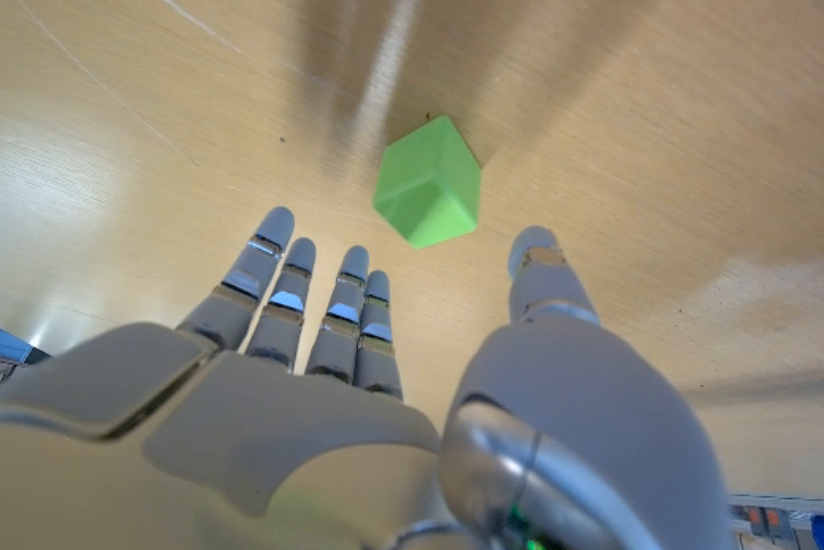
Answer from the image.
> need width of the green block @ (x=428, y=187)
5.8 cm
> How far does the camera sit from the green block @ (x=428, y=187)?
16.4 cm
